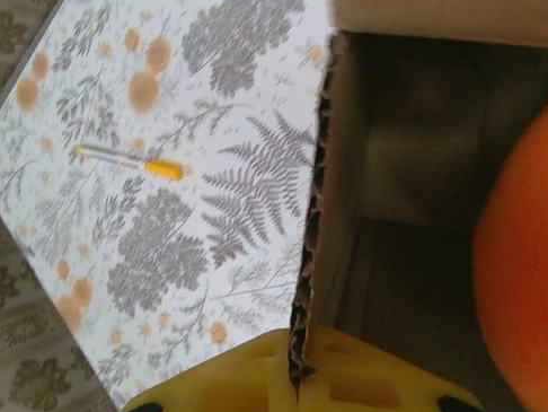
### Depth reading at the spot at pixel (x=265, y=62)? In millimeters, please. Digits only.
382

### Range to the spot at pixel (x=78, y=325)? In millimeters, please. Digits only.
530

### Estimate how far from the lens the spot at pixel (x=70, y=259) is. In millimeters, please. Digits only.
524

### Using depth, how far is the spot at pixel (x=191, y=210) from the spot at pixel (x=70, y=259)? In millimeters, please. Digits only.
189

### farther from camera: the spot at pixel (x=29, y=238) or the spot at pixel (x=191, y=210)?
spot at pixel (x=29, y=238)

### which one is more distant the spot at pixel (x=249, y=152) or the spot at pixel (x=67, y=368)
spot at pixel (x=67, y=368)

